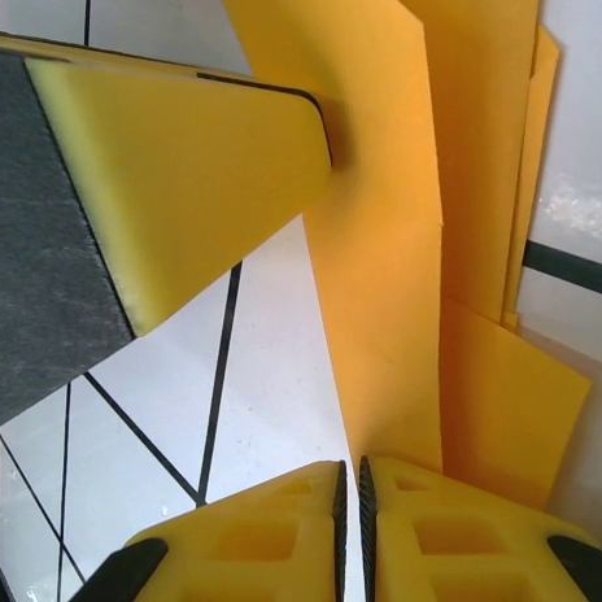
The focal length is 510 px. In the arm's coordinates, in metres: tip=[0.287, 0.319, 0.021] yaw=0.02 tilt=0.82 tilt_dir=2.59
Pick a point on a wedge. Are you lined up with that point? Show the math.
Wedge: at (195, 174)
Going straight down, the gripper lands at: (391, 467)
Error right in the image ≈ 0.001 m
Error up in the image ≈ 0.052 m
Image right, in the arm's axes = (cos(yaw), sin(yaw)) = (cos(0.02), sin(0.02)) = (1.000, 0.020)
Image up, in the arm's axes = (-sin(yaw), cos(yaw)) = (-0.020, 1.000)
Move = error right × image right + error up × image up = 0.001 × (1.000, 0.020) + 0.052 × (-0.020, 1.000) = (0.000, 0.052) m
Goal = tip + move = (0.287, 0.319) + (0.000, 0.052) = (0.287, 0.371) m
Distance to move = √(0.000² + 0.052²) = 0.052 m
Lined up (within 0.02 m)? 0.052 ≥ 0.02, so no
